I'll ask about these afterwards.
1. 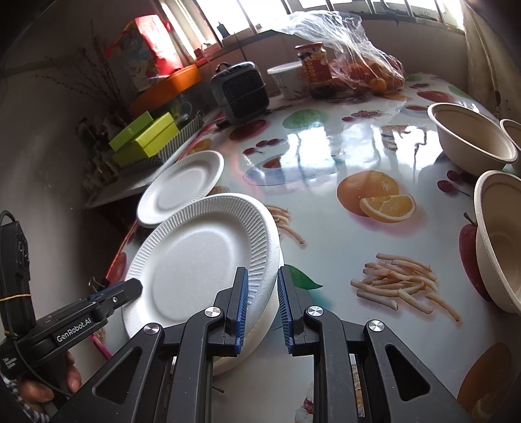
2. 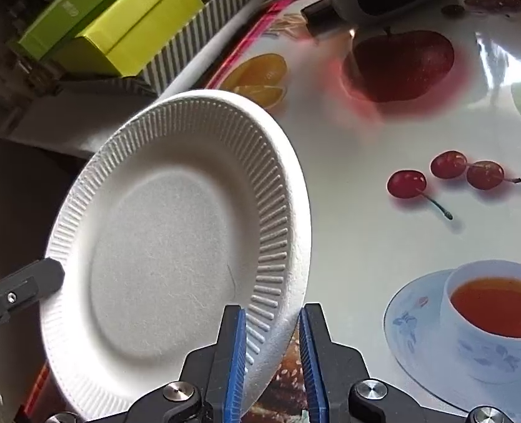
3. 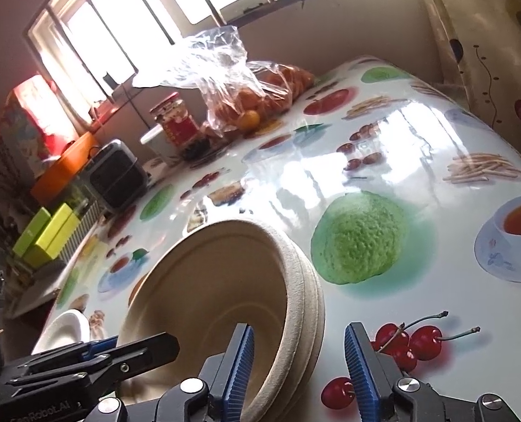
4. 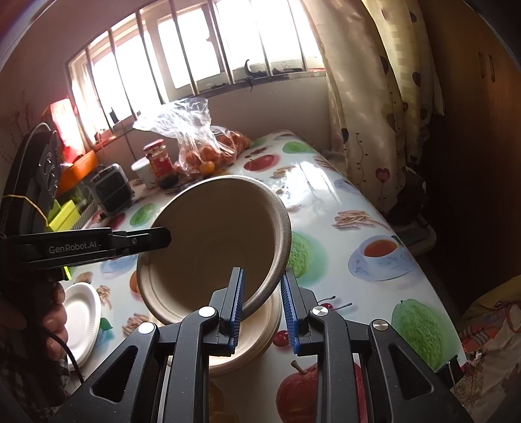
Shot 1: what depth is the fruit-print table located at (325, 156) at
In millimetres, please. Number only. 234
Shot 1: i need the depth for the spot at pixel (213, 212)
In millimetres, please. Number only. 199
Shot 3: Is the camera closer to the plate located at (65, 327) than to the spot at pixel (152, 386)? nope
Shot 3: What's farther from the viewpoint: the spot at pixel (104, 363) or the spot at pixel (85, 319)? spot at pixel (85, 319)
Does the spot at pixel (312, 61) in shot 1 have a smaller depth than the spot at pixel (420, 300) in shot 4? nope
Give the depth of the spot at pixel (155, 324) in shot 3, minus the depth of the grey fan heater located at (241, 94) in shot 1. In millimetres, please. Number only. -208
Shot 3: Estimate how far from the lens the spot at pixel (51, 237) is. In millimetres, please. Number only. 615
